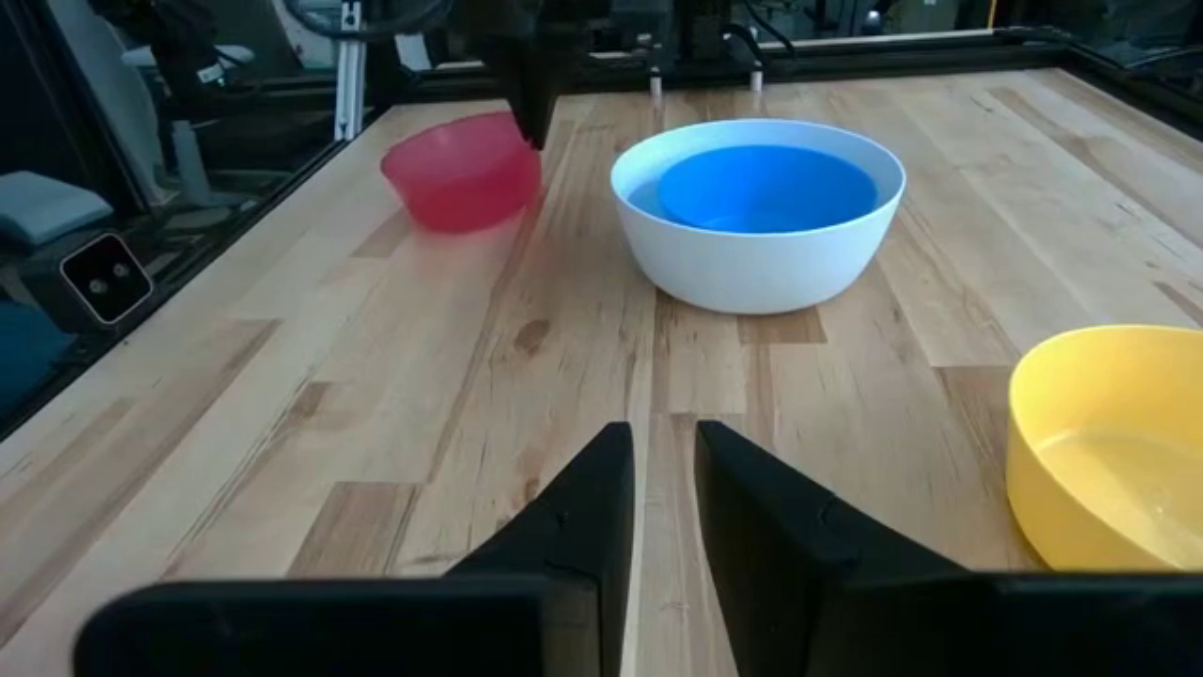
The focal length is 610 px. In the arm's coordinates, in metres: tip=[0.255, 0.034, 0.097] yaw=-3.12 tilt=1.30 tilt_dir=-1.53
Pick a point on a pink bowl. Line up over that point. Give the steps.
Pink bowl: at (461, 185)
Where the gripper would land: below the image
Offset right in the image ≈ -0.115 m
Offset up in the image ≈ 0.323 m
Image right, in the arm's axes = (cos(yaw), sin(yaw)) = (cos(-3.12), sin(-3.12)) = (-1.000, -0.022)
Image up, in the arm's axes = (-sin(yaw), cos(yaw)) = (0.022, -1.000)
Move = offset right × image right + offset up × image up = -0.115 × (-1.000, -0.022) + 0.323 × (0.022, -1.000) = (0.122, -0.320) m
Target = tip + move = (0.255, 0.034) + (0.122, -0.320) = (0.377, -0.286) m
Distance to move = √(0.122² + (-0.320)²) = 0.342 m
Already lined up (within 0.02 m)? 0.342 ≥ 0.02, so no
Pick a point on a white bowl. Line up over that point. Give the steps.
White bowl: at (754, 273)
Where the gripper would land: below the image
Offset right in the image ≈ 0.057 m
Offset up in the image ≈ 0.187 m
Image right, in the arm's axes = (cos(yaw), sin(yaw)) = (cos(-3.12), sin(-3.12)) = (-1.000, -0.022)
Image up, in the arm's axes = (-sin(yaw), cos(yaw)) = (0.022, -1.000)
Move = offset right × image right + offset up × image up = 0.057 × (-1.000, -0.022) + 0.187 × (0.022, -1.000) = (-0.053, -0.188) m
Target = tip + move = (0.255, 0.034) + (-0.053, -0.188) = (0.202, -0.154) m
Distance to move = √((-0.053)² + (-0.188)²) = 0.195 m
Already lined up (within 0.02 m)? 0.195 ≥ 0.02, so no
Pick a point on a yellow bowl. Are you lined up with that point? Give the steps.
Yellow bowl: at (1104, 448)
Where the gripper would land: below the image
Offset right in the image ≈ 0.181 m
Offset up in the image ≈ 0.092 m
Image right, in the arm's axes = (cos(yaw), sin(yaw)) = (cos(-3.12), sin(-3.12)) = (-1.000, -0.022)
Image up, in the arm's axes = (-sin(yaw), cos(yaw)) = (0.022, -1.000)
Move = offset right × image right + offset up × image up = 0.181 × (-1.000, -0.022) + 0.092 × (0.022, -1.000) = (-0.179, -0.096) m
Target = tip + move = (0.255, 0.034) + (-0.179, -0.096) = (0.076, -0.062) m
Distance to move = √((-0.179)² + (-0.096)²) = 0.203 m
Lined up (within 0.02 m)? 0.203 ≥ 0.02, so no
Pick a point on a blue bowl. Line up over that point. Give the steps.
Blue bowl: at (741, 188)
Where the gripper would land: below the image
Offset right in the image ≈ 0.073 m
Offset up in the image ≈ 0.307 m
Image right, in the arm's axes = (cos(yaw), sin(yaw)) = (cos(-3.12), sin(-3.12)) = (-1.000, -0.022)
Image up, in the arm's axes = (-sin(yaw), cos(yaw)) = (0.022, -1.000)
Move = offset right × image right + offset up × image up = 0.073 × (-1.000, -0.022) + 0.307 × (0.022, -1.000) = (-0.066, -0.309) m
Target = tip + move = (0.255, 0.034) + (-0.066, -0.309) = (0.189, -0.275) m
Distance to move = √((-0.066)² + (-0.309)²) = 0.316 m
Already lined up (within 0.02 m)? 0.316 ≥ 0.02, so no
